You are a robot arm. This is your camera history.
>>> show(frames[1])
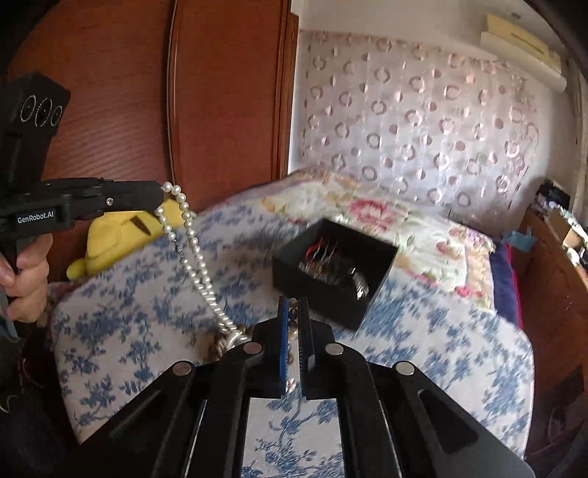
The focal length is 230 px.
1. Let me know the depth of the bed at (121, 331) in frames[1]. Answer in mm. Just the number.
217
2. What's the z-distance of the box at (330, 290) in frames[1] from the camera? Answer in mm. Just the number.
237
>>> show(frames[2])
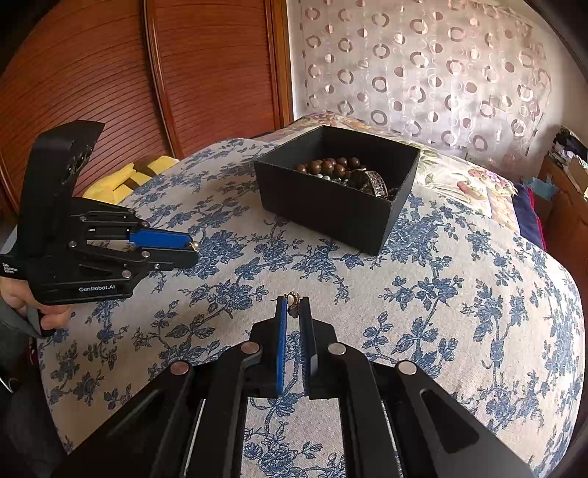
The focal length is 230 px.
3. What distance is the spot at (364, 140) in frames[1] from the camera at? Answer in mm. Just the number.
1871
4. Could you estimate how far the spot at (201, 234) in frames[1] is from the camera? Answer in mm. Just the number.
400
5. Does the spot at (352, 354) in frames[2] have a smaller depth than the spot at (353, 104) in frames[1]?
Yep.
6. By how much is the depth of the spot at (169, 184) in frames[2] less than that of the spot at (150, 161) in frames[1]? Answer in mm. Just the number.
438
